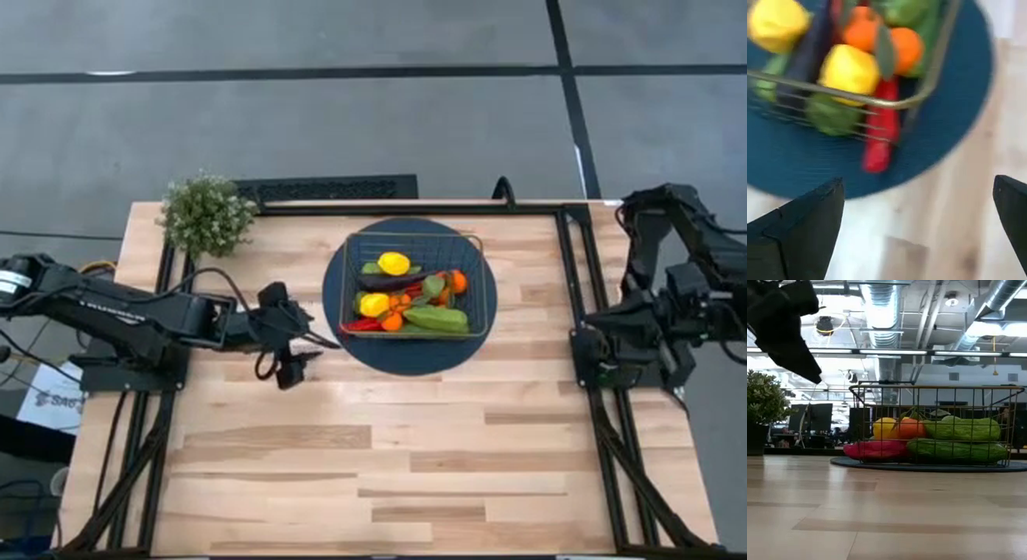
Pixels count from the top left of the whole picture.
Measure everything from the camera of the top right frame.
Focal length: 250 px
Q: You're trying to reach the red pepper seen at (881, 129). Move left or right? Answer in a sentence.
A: With respect to the fingers, the red pepper seen at (881, 129) is located on the left.
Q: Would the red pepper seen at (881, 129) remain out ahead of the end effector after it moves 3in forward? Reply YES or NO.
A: YES
